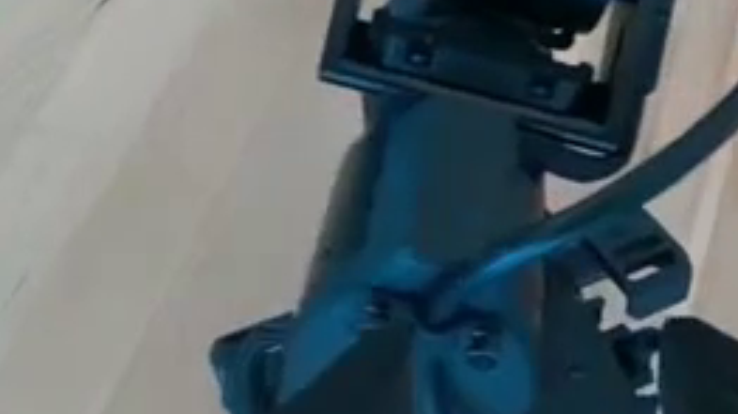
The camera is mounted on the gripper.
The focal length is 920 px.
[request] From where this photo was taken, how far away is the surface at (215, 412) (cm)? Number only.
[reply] 40.1
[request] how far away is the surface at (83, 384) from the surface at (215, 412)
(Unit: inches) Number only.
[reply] 2.2
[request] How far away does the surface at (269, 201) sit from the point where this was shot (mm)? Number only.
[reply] 444
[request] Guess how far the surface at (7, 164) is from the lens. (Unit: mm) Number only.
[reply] 436
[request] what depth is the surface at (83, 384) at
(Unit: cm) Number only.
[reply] 40.1
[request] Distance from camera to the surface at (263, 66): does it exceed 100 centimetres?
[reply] no
